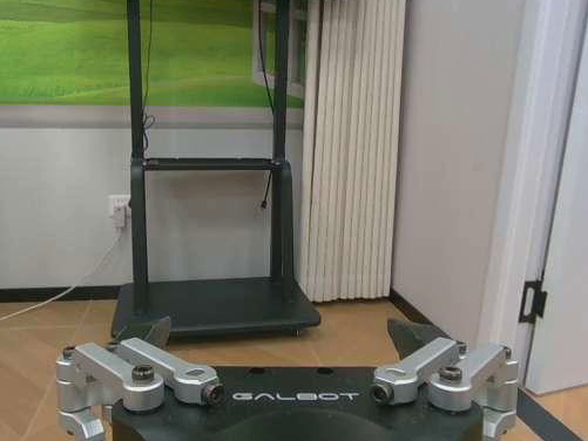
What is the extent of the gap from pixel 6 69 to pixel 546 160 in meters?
1.754

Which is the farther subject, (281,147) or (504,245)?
(281,147)

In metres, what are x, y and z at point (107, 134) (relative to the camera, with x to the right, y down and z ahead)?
(-0.710, -0.329, 1.694)

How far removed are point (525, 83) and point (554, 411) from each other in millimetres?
874

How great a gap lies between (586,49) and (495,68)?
21.3 cm

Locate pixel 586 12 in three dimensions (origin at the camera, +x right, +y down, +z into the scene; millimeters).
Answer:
(715, -512, 1183)

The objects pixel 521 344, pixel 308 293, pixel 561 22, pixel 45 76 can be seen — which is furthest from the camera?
pixel 308 293

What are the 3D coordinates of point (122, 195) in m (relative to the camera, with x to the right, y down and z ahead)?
(-0.675, -0.100, 1.762)

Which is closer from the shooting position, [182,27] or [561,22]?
[561,22]

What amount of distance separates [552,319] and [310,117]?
101.8cm

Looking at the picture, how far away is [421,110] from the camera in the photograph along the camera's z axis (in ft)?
5.572

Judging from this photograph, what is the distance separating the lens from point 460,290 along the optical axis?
152.8 cm

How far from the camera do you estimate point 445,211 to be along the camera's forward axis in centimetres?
159.1

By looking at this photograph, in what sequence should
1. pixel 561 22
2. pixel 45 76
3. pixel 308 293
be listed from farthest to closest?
pixel 308 293, pixel 45 76, pixel 561 22

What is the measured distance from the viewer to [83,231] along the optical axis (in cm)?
176.4

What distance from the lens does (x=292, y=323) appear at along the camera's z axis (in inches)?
61.90

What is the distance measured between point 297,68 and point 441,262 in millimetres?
903

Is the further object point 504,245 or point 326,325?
point 326,325

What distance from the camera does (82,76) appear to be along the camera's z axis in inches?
63.93

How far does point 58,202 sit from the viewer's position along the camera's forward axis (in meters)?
1.714

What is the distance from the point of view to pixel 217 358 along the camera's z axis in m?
1.480

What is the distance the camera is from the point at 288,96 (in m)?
1.819

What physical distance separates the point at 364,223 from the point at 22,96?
137.7cm
